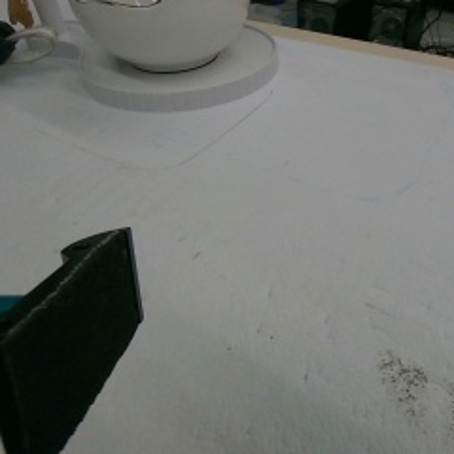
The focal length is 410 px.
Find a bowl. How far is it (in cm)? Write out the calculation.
Pixel: (167, 34)
Endpoints: (89, 35), (237, 35)
Span in pixels = 237 − 89 = 148 px
True span ≈ 10.7 cm
Distance = focal length × true span ÷ span in pixels = 410 × 10.7 ÷ 148 = 29.6 cm
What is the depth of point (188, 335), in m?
0.17
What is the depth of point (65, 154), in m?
0.26
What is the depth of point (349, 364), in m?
0.16
